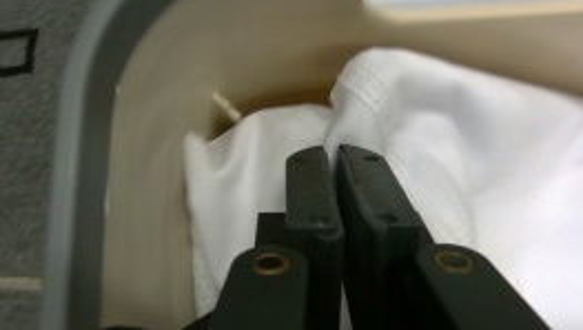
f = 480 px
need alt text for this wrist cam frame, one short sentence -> A dark robot gripper reaches into a bin holding soft folds of material.
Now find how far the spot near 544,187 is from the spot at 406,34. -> approximately 7.3 cm
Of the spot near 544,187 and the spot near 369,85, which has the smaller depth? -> the spot near 369,85
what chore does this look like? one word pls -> Laundry
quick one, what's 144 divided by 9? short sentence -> 144 divided by 9 is 16.
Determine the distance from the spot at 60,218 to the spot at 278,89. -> approximately 6.6 cm
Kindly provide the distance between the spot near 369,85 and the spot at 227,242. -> approximately 5.1 cm
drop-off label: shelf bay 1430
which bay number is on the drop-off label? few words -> Bay 1430
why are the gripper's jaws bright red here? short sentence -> They aren't red, the jaws are black.
